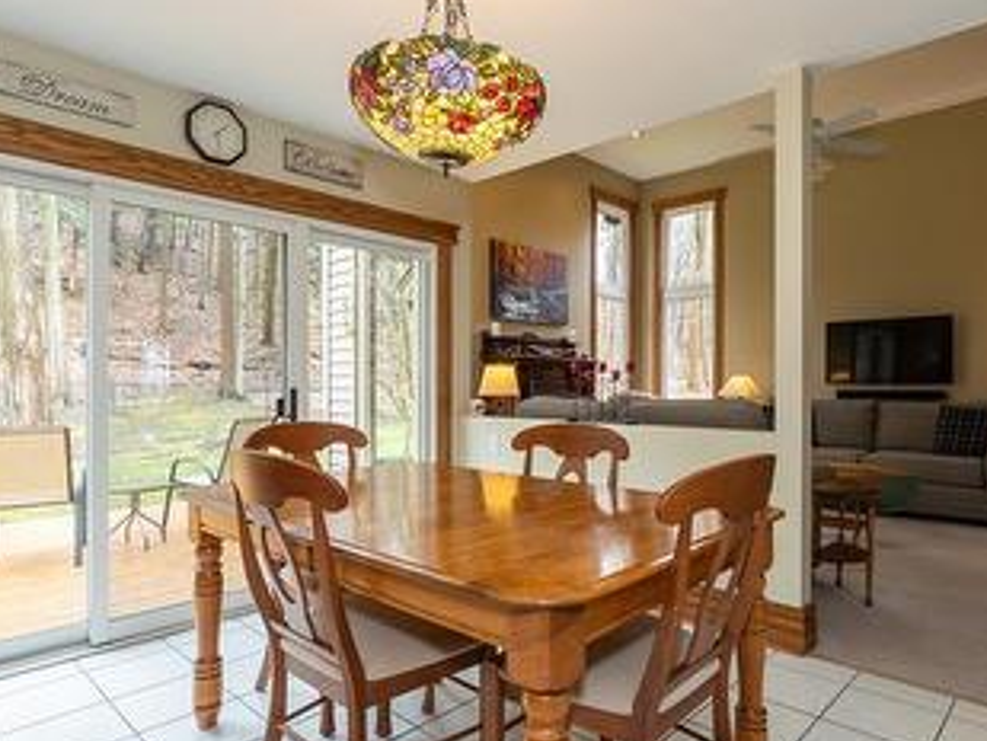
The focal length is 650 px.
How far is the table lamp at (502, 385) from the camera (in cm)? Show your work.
Endpoints: (498, 362), (498, 415)
True span ≈ 35.0 cm
Span in the image = 415 - 362 = 53 px
Depth = focal length · true span / span in the image = 650 · 35.0 / 53 = 429.2 cm
